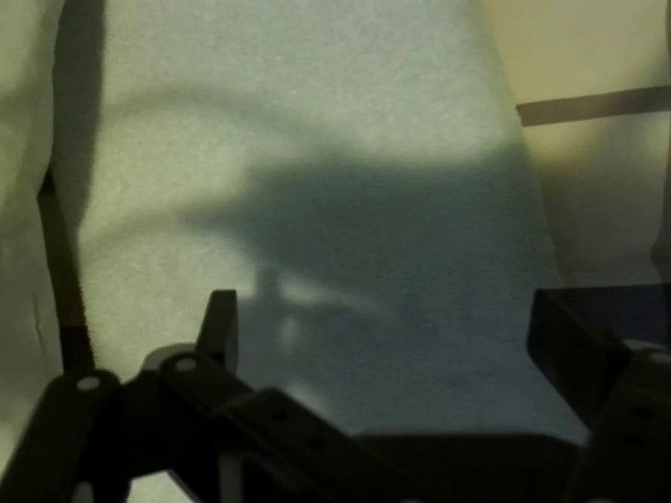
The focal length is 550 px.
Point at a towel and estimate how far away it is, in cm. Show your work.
Pixel: (281, 48)
Opposite edges: (72, 203), (541, 203)
Span in pixels = 541 − 72 = 469 px
Real span ≈ 20.2 cm
Distance from the camera = focal length × real span ÷ span in pixels = 550 × 20.2 ÷ 469 = 23.7 cm
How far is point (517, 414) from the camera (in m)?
0.222
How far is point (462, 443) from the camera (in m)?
0.094
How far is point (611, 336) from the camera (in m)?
0.128
